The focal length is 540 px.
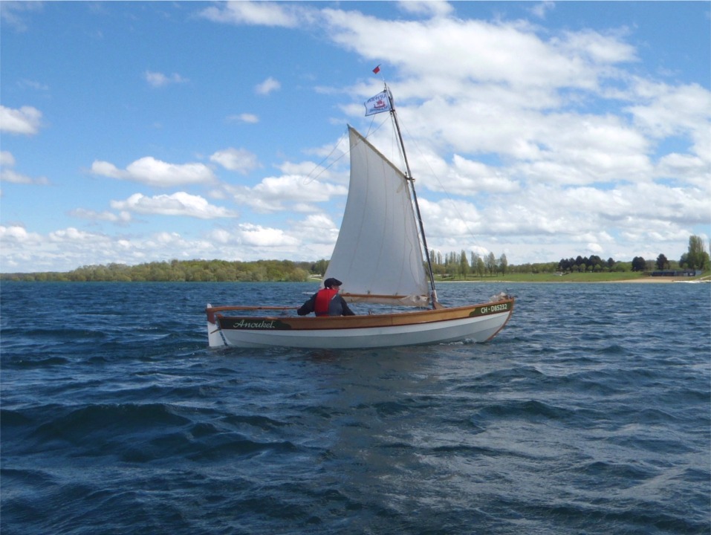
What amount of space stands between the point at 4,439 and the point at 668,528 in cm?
1125

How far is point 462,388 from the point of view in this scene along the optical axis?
14633mm

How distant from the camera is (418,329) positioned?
21.4 meters

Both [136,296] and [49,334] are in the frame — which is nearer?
[49,334]

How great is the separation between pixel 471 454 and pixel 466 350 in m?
12.4

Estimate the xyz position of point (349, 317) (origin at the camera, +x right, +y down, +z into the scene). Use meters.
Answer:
(-0.23, 1.90, 20.36)

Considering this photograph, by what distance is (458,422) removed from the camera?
11.3 metres

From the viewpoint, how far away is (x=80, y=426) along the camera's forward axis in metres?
10.9

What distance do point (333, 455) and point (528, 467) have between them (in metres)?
3.23

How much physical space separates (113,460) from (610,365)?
15.6 m

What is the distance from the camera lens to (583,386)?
587 inches

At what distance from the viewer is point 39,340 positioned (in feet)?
78.4

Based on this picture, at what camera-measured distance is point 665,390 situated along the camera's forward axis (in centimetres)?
1447

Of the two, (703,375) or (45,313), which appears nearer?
(703,375)

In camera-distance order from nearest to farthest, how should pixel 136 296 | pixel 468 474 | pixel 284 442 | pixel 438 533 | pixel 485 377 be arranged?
1. pixel 438 533
2. pixel 468 474
3. pixel 284 442
4. pixel 485 377
5. pixel 136 296

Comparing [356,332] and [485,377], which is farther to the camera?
[356,332]

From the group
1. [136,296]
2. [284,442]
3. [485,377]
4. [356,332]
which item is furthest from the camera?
[136,296]

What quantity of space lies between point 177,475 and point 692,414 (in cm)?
1109

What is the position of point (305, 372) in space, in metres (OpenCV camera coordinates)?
(-1.56, 3.30, 16.83)

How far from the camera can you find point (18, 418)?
11.4 metres

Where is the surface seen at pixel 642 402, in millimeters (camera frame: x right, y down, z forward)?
(7044, 3312, 13180)

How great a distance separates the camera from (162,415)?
454 inches

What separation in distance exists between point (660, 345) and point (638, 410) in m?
13.0
